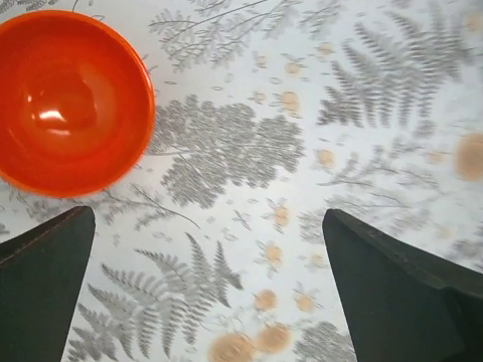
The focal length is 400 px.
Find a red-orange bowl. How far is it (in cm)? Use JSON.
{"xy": [56, 98], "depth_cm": 26.7}
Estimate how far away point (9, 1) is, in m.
0.271
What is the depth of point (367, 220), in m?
0.355
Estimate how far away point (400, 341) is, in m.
0.090
